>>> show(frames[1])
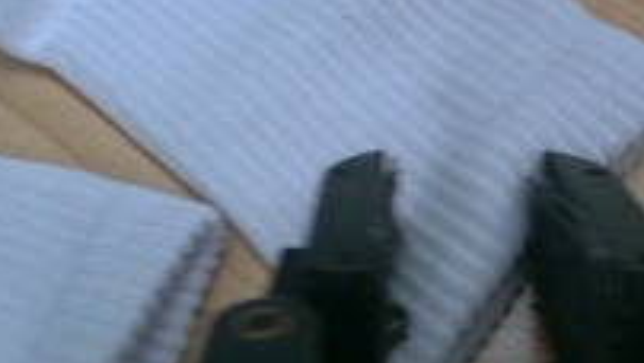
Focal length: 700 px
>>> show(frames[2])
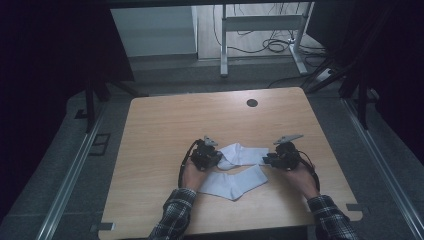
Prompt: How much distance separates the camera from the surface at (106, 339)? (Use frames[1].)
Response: 9.7 cm

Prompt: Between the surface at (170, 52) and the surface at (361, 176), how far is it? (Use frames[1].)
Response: 5.2 cm

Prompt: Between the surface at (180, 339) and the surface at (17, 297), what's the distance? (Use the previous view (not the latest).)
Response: 2.5 cm

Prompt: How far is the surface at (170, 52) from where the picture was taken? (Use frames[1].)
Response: 12.8 cm

